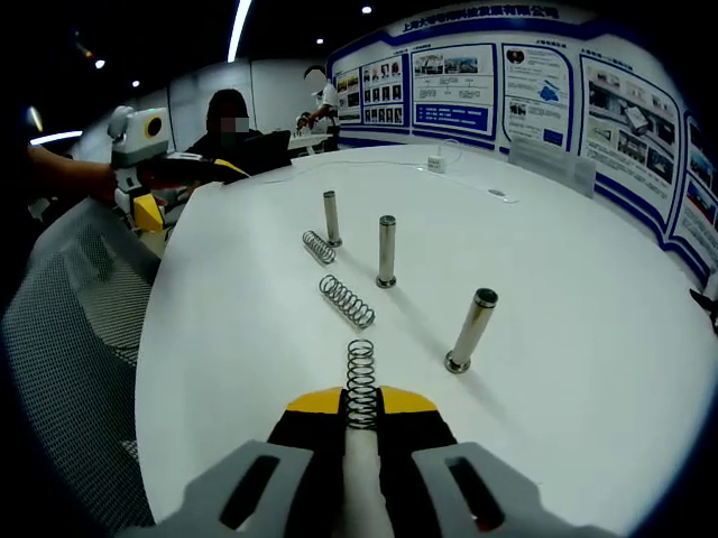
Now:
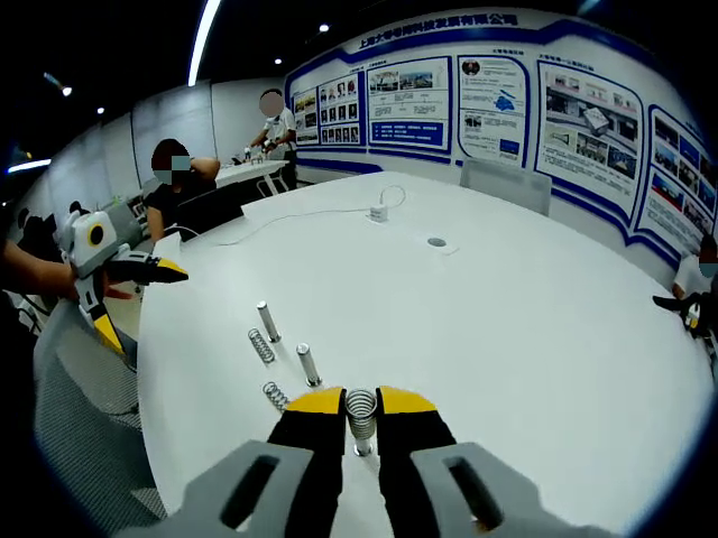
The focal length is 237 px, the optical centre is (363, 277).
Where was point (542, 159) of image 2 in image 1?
[584, 153]
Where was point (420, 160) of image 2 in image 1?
[464, 144]
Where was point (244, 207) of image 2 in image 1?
[292, 160]
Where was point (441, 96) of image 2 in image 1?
[486, 82]
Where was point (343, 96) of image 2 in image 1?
[387, 78]
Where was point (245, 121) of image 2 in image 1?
[285, 101]
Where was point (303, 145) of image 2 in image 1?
[345, 124]
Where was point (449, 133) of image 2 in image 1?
[493, 119]
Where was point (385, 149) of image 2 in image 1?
[429, 131]
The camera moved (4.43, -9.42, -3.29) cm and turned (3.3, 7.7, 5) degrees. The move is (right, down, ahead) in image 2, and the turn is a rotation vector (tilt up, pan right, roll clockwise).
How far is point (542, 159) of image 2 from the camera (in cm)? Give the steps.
Match in image 1: (584, 153)
Lens distortion: too large to triangulate
Depth ≈ 130.8 cm
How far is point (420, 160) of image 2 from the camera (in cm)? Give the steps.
Match in image 1: (464, 144)
Lens distortion: too large to triangulate
Depth ≈ 227.6 cm
